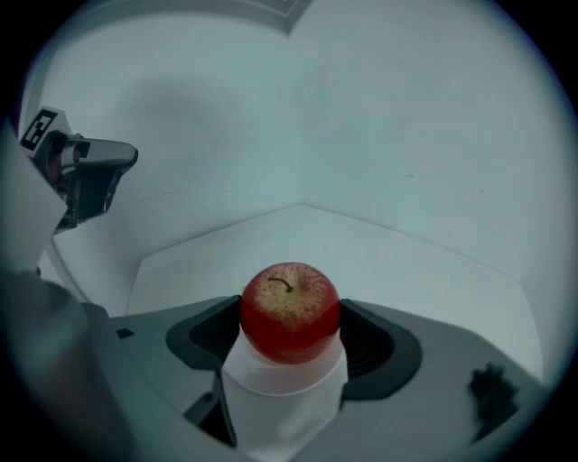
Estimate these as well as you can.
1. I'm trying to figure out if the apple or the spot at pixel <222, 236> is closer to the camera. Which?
apple
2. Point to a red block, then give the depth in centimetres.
not found
